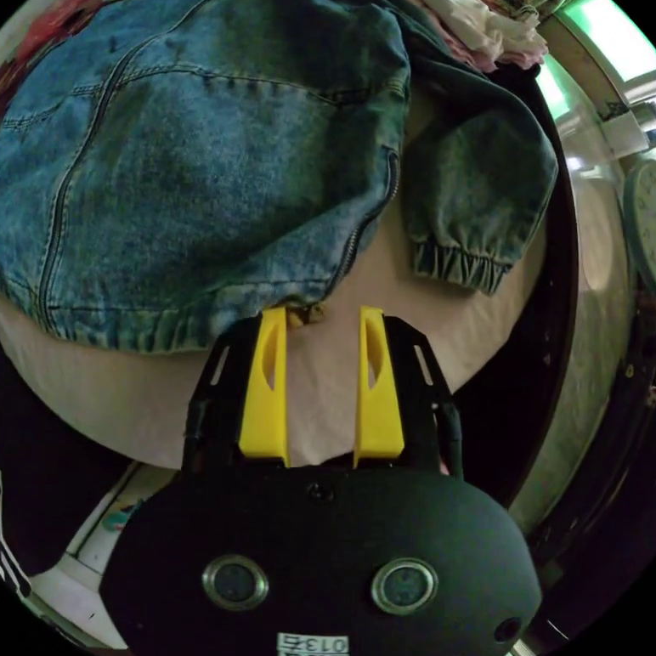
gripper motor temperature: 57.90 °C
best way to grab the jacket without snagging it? Pinch a flat fold of the fabric and keep the jaws clear of the zippers.
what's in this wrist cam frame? A fisheye view of a gripper with yellow fingertips in front of a blue denim jacket spread on a pale surface.
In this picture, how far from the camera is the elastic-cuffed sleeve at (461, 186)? 0.160 m.
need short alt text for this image Gripper approaching a denim jacket
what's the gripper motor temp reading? The gripper motor is at 57.90 °C.
